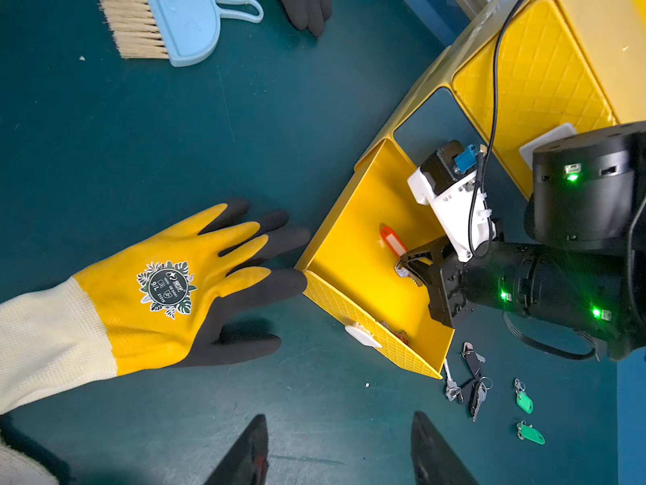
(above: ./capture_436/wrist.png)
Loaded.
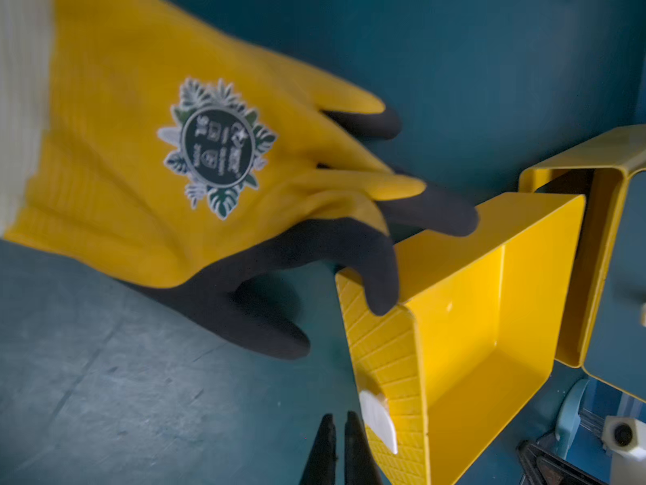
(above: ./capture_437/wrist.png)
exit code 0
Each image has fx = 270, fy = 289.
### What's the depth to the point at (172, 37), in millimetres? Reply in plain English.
The z-distance from the camera to the point at (172, 37) is 92 mm.

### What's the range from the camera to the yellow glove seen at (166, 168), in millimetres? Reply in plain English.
The yellow glove seen at (166, 168) is at a depth of 99 mm.

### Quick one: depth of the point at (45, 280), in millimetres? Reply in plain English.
Looking through the camera, the point at (45, 280) is about 108 mm away.

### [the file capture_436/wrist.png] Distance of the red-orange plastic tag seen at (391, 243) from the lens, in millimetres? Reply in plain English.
Relative to the camera, the red-orange plastic tag seen at (391, 243) sits at a depth of 331 mm.

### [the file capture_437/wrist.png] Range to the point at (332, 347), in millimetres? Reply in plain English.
Measured from the camera, the point at (332, 347) is 182 mm away.

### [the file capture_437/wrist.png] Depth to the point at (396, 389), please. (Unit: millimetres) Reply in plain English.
The distance from the camera to the point at (396, 389) is 148 mm.

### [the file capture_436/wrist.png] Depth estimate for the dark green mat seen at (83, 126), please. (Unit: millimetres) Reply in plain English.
The camera is separated from the dark green mat seen at (83, 126) by 241 mm.

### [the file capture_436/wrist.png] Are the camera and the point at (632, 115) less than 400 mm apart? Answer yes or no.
Yes.

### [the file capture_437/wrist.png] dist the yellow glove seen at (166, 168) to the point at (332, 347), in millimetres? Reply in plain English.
Between the yellow glove seen at (166, 168) and the point at (332, 347), the distance is 138 mm.

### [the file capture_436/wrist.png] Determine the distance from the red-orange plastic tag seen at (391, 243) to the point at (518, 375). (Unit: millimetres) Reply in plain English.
Straight-line distance, the red-orange plastic tag seen at (391, 243) to the point at (518, 375): 315 mm.

